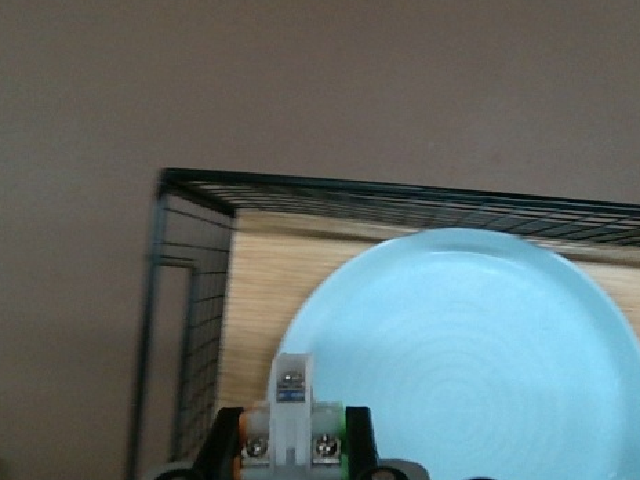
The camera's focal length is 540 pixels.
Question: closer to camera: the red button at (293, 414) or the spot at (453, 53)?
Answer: That's the red button at (293, 414).

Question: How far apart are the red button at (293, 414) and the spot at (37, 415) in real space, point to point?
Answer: Roughly 40.7 centimeters.

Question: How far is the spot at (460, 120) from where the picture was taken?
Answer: I'd estimate 43.6 centimeters.

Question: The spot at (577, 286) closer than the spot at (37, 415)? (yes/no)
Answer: yes

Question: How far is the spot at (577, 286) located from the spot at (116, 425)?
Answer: roughly 37.7 centimeters

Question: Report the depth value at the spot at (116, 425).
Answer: Estimated at 45.1 centimeters.

